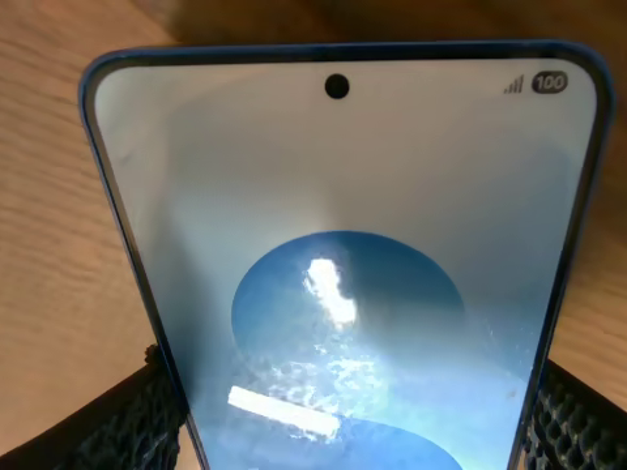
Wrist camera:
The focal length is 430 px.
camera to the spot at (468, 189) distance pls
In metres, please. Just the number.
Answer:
0.055
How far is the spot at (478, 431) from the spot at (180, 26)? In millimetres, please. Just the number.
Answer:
94
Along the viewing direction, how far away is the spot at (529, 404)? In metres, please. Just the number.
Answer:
0.082
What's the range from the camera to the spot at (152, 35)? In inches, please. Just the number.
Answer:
3.1
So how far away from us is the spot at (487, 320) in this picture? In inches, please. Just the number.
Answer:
2.6
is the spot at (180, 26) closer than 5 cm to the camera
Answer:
no
